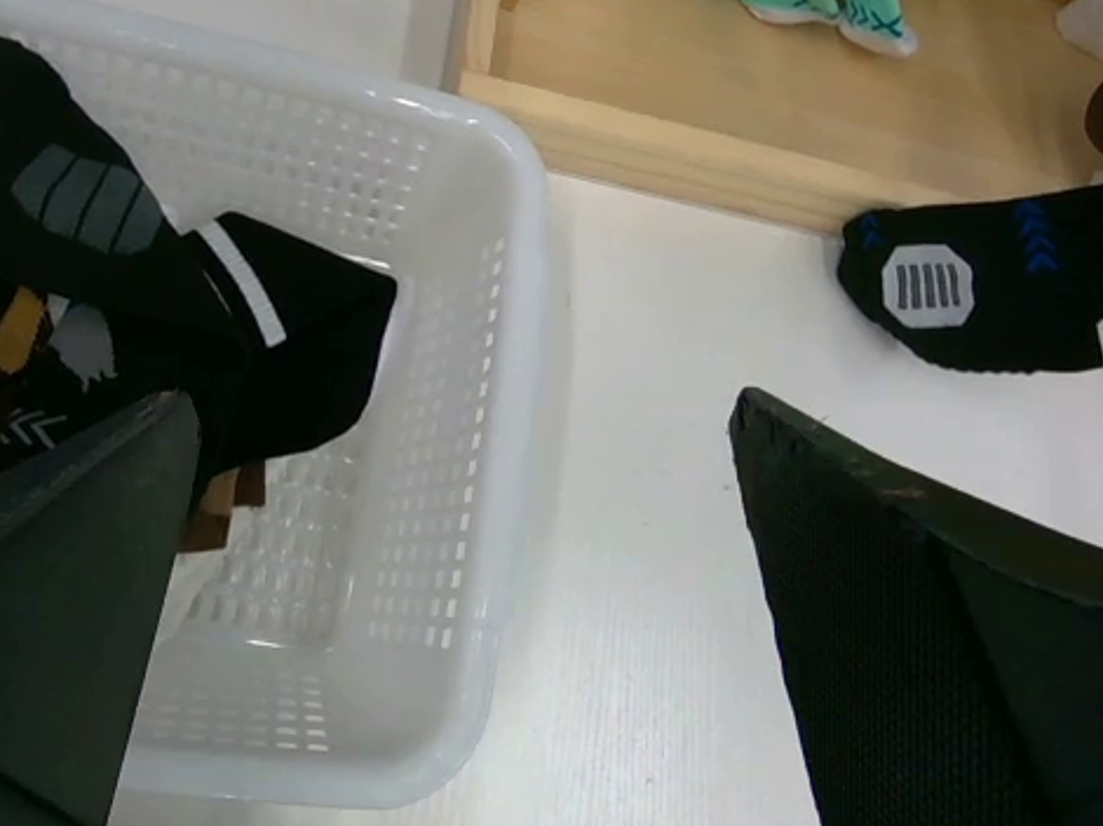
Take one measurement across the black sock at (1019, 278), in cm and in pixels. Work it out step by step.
Actual size ≈ 7.9 cm
Edge pixels: (1010, 202), (1031, 370)
Size in pixels = √((1031 - 1010)² + (370 - 202)²) = 169 px
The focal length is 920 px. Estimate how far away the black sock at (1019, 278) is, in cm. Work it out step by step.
Depth = focal length · actual size / size in pixels = 920 · 7.9 / 169 = 43.0 cm
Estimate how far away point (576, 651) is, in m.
0.42
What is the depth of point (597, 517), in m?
0.45
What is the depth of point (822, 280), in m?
0.52
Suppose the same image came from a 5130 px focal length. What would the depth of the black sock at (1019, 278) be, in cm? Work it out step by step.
Depth = focal length · actual size / size in pixels = 5130 · 7.9 / 169 = 239.8 cm
